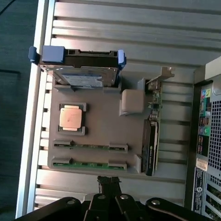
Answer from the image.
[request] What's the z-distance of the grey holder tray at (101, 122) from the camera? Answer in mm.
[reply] Roughly 368 millimetres.
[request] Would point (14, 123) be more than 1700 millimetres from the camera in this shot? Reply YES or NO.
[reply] NO
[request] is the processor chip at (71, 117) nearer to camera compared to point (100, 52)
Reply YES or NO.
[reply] NO
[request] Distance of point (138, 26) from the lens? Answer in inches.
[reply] About 15.3 inches.
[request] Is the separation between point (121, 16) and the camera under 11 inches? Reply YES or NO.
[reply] NO
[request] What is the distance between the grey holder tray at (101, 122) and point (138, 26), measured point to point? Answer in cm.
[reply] About 21.9 centimetres apart.
